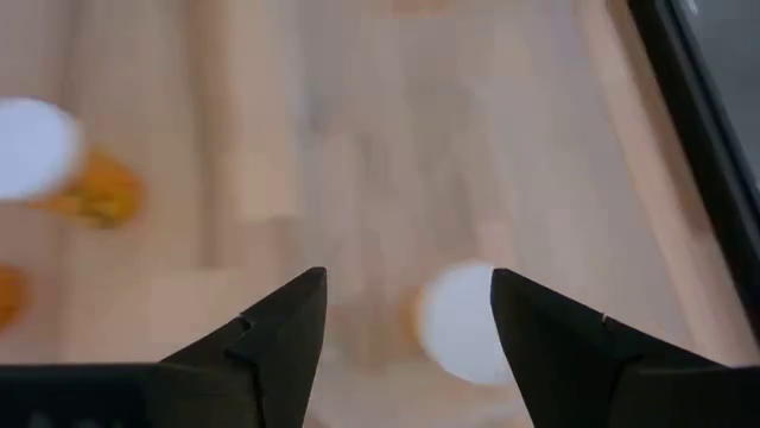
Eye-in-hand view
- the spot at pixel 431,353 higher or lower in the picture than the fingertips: lower
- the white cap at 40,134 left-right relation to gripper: left
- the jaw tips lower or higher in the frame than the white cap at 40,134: lower
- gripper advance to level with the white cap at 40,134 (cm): 6.8
